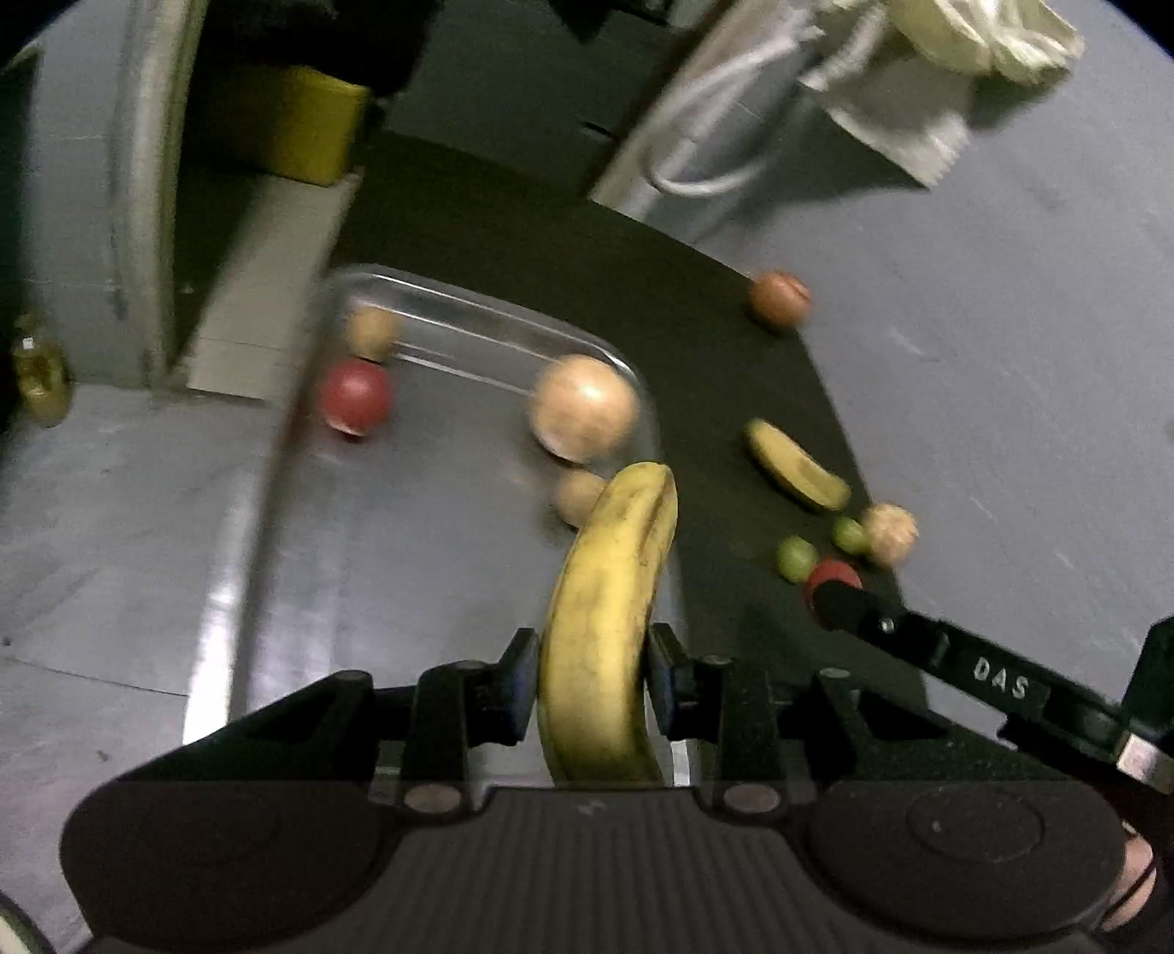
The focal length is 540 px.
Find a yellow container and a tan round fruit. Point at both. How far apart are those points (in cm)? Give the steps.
Yellow container: at (283, 120), depth ≈ 109.1 cm
Tan round fruit: at (585, 409), depth ≈ 26.5 cm
Offset in the image plane ≈ 140.5 cm
Depth offset = 109.1 - 26.5 = 82.6 cm
Straight-line distance = √(offset in the image plane² + depth offset²) = √(140.5² + 82.6²) = 163.0 cm
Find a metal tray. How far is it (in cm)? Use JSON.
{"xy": [393, 555], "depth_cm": 22.4}
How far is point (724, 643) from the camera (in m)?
0.30
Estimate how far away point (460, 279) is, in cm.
32.7
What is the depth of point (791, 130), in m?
0.58
